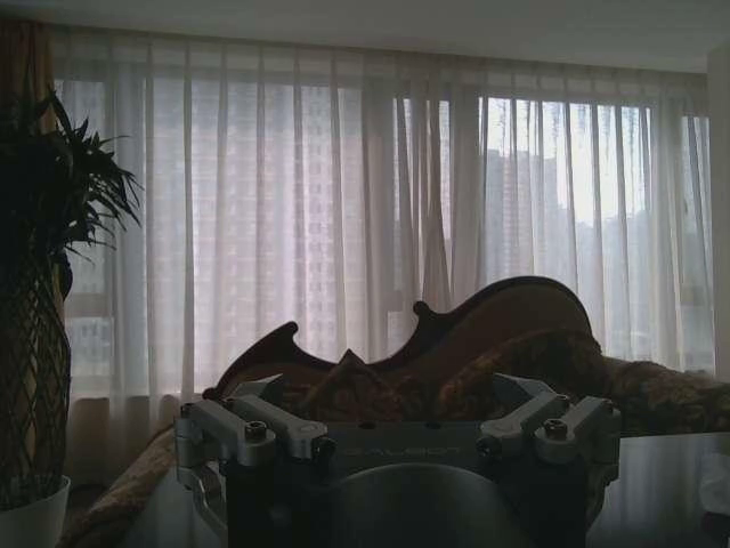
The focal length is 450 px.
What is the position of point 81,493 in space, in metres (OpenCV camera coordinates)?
(-1.447, 1.101, 2.252)

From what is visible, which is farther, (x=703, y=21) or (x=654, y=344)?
(x=654, y=344)

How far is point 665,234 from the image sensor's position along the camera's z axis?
282.4 centimetres

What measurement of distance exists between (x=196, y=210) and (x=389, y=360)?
1297 mm

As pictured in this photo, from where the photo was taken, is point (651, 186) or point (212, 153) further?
point (651, 186)

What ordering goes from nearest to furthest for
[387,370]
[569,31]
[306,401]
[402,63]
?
[306,401] < [387,370] < [569,31] < [402,63]

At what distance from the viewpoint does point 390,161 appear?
2.53m

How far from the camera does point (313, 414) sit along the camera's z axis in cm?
147.6

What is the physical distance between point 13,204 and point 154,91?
1.12 meters

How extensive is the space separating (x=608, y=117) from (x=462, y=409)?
7.219 ft

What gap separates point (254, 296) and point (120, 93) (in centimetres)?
126.1

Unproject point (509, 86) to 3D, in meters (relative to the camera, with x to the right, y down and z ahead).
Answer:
(0.857, -1.146, 2.683)

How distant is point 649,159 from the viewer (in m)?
2.81

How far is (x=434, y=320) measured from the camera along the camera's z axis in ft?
6.34

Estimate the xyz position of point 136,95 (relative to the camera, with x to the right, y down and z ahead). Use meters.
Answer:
(-1.202, -0.948, 2.326)

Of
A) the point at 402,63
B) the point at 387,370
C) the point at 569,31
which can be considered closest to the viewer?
the point at 387,370

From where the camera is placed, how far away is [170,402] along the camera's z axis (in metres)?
2.31

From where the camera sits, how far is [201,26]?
7.095 feet

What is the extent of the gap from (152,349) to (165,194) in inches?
31.87

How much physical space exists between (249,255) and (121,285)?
0.67 meters

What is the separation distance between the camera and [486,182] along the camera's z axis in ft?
8.68

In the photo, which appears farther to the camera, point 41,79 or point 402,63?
point 402,63

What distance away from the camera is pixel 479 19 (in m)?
2.06
